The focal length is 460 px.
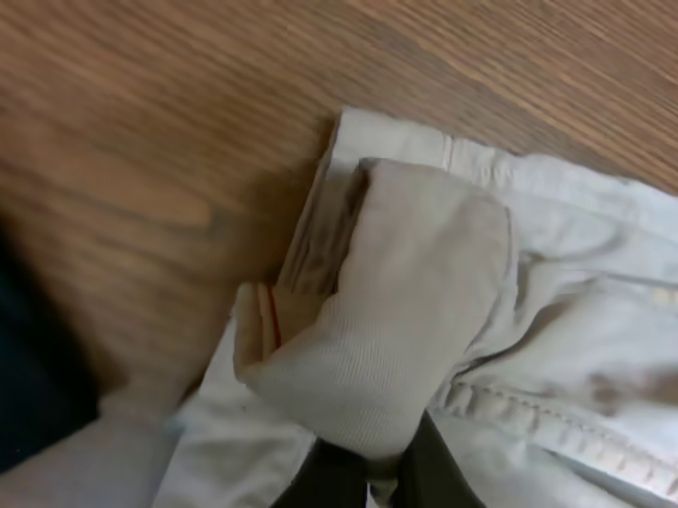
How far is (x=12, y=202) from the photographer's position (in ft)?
0.54

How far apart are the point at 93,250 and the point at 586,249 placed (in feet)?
0.61

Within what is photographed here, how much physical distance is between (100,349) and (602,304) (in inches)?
7.44

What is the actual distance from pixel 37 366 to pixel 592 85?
22.8 centimetres

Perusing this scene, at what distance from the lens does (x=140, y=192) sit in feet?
0.55

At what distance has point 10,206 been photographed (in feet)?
0.54

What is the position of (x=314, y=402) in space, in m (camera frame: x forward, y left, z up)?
(0.085, 0.004, -0.027)

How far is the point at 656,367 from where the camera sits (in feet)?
0.57

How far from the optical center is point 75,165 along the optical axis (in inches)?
6.55

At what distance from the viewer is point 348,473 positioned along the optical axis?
63mm

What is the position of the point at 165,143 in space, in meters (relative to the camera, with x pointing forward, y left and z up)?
(0.168, 0.060, 0.039)

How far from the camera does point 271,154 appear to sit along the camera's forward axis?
0.17 metres

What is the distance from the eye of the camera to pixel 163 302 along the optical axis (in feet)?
0.56

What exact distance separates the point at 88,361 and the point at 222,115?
99 mm
